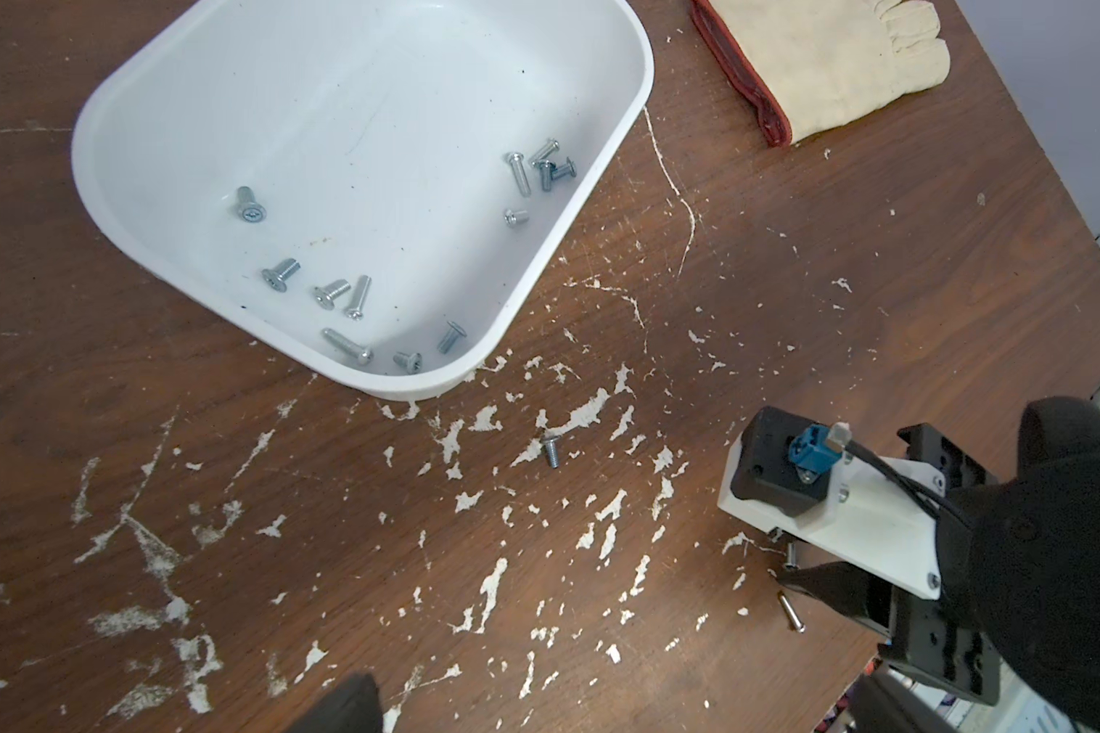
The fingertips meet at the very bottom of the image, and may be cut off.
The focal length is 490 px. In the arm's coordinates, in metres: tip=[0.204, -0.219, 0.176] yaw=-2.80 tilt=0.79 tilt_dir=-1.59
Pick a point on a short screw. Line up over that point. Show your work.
Short screw: pixel (365, 281)
Going straight down, the gripper lands at: (502, 615)
Gap right in the image ≈ -0.078 m
Gap up in the image ≈ 0.153 m
Image right, in the arm's axes = (cos(yaw), sin(yaw)) = (cos(-2.80), sin(-2.80)) = (-0.942, -0.335)
Image up, in the arm's axes = (-sin(yaw), cos(yaw)) = (0.335, -0.942)
Move = gap right * image right + gap up * image up = -0.078 * (-0.942, -0.335) + 0.153 * (0.335, -0.942) = (0.125, -0.118) m
Goal = tip + move = (0.204, -0.219) + (0.125, -0.118) = (0.329, -0.337) m
Length of the move = sqrt(0.125^2 + (-0.118)^2) = 0.172 m
Already lined up (within 0.02 m)? 0.172 >= 0.02, so no
